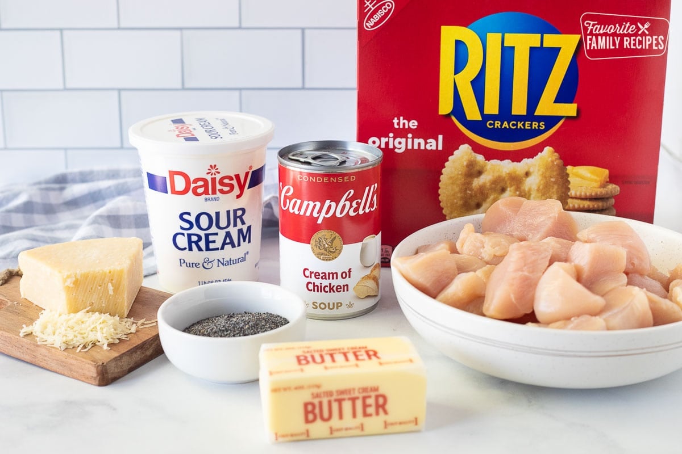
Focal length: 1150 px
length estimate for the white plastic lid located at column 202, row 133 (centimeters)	9.8
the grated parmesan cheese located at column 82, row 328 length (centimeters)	8.4
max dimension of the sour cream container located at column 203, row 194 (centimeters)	11.3
